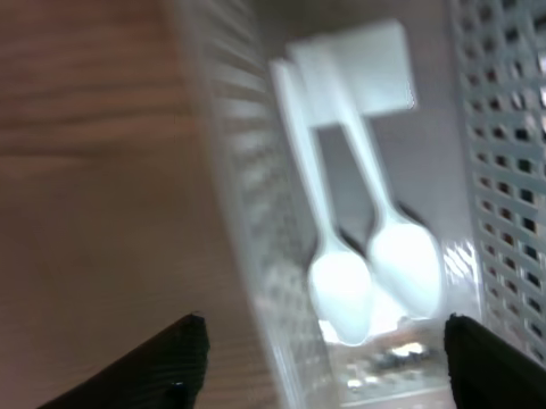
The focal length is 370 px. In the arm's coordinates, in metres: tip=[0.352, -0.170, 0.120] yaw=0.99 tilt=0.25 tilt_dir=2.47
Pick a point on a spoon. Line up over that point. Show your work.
Spoon: pixel (340, 280)
Going straight down, the gripper lands at: (315, 216)
Gap right in the image ≈ 0.016 m
Gap up in the image ≈ -0.041 m
Image right, in the arm's axes = (cos(yaw), sin(yaw)) = (cos(0.99), sin(0.99)) = (0.549, 0.836)
Image up, in the arm's axes = (-sin(yaw), cos(yaw)) = (-0.836, 0.549)
Move = gap right × image right + gap up × image up = 0.016 × (0.549, 0.836) + (-0.041) × (-0.836, 0.549) = (0.043, -0.009) m
New position = tip + move = (0.352, -0.170) + (0.043, -0.009) = (0.395, -0.179) m
Distance to move = √(0.043² + (-0.009)²) = 0.044 m
Lined up before moving (within 0.02 m)? 0.044 ≥ 0.02, so no
